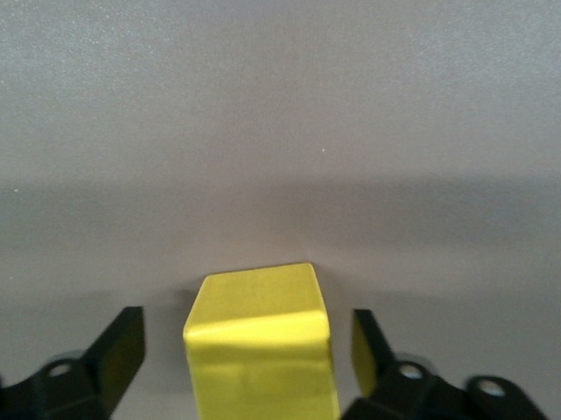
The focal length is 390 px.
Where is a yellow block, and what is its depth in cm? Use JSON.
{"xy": [256, 330], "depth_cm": 13.4}
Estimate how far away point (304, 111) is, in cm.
16.8
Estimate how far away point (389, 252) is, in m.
0.178
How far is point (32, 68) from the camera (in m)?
0.163
